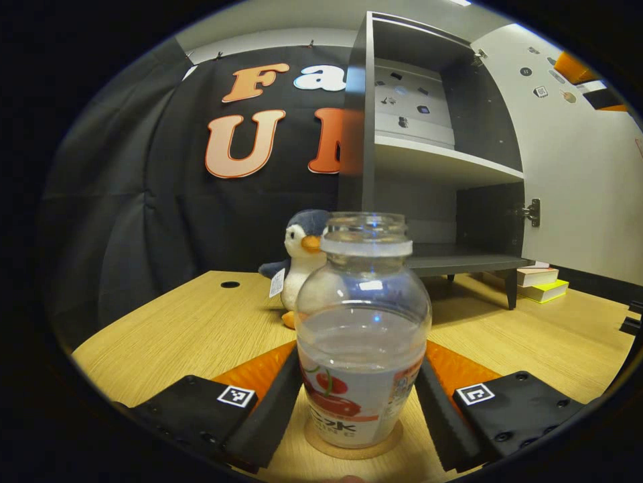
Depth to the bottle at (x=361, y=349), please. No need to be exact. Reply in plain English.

Close to 8 centimetres.

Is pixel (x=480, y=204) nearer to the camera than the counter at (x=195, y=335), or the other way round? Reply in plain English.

The counter at (x=195, y=335) is in front.

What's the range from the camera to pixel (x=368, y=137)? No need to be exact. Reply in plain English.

Approximately 25 centimetres.

